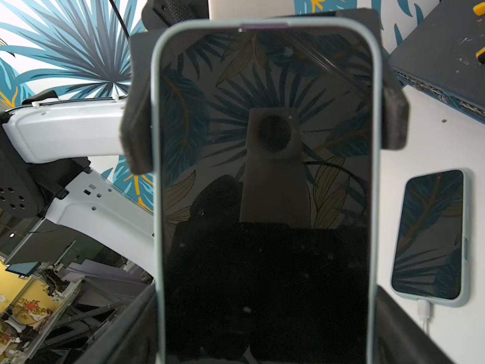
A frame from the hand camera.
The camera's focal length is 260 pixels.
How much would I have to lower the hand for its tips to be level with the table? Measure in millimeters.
The tips are 228 mm up.
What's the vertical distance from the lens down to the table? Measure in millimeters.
It's 289 mm up.
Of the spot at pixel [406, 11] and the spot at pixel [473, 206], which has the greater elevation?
It's the spot at pixel [406, 11].
